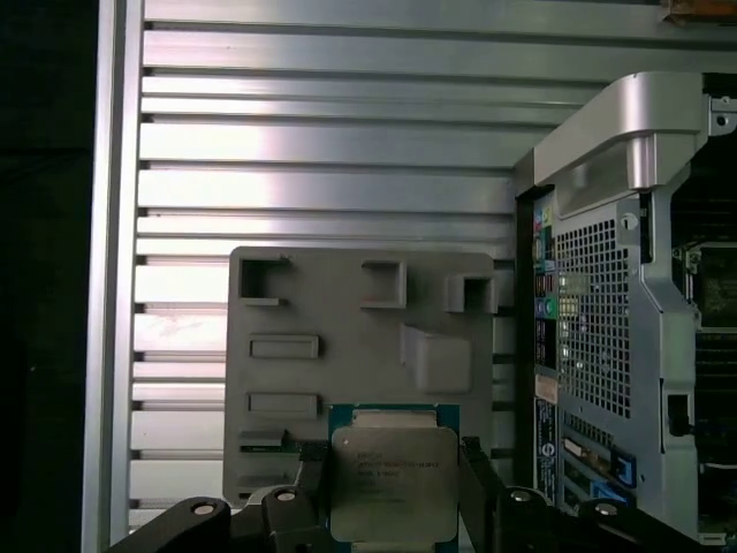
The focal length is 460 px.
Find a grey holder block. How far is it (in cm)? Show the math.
Location: (435, 357)
Edges: (436, 334), (436, 393)
Size in pixels = 393 - 334 = 59 px
Actual size ≈ 3.0 cm
Distance from the camera = focal length · actual size / size in pixels = 460 · 3.0 / 59 = 23.4 cm
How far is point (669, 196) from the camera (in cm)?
23.6
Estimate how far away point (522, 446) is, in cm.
37.8
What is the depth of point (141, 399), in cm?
37.3
